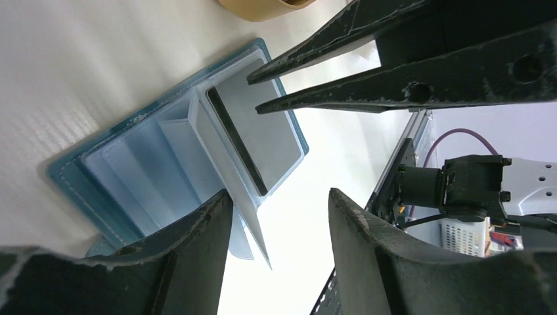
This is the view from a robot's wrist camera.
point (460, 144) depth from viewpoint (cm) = 69.5
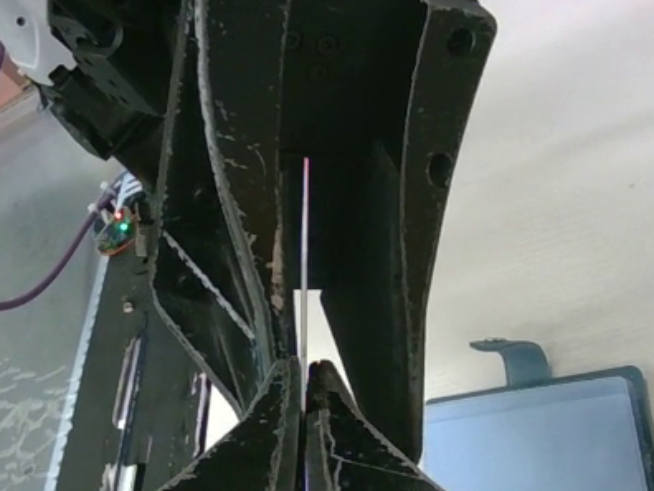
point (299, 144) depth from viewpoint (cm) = 19.8
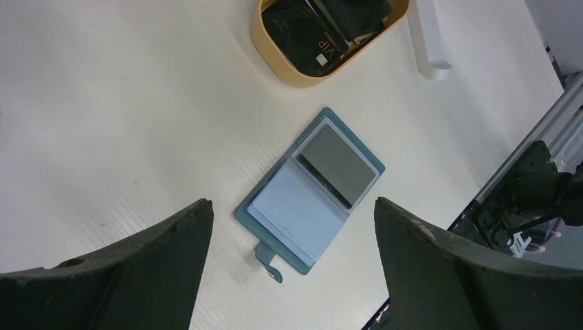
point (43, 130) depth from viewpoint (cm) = 23.9
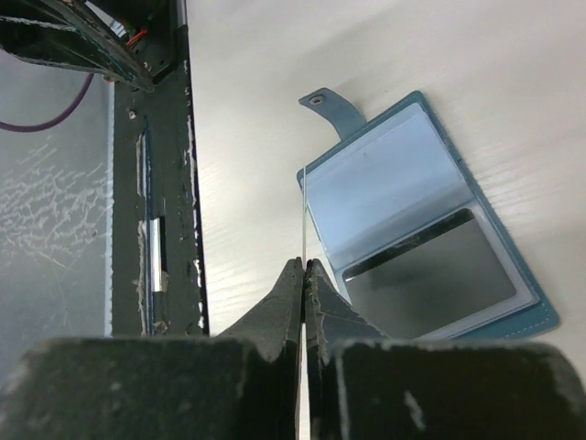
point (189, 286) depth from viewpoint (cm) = 33.3
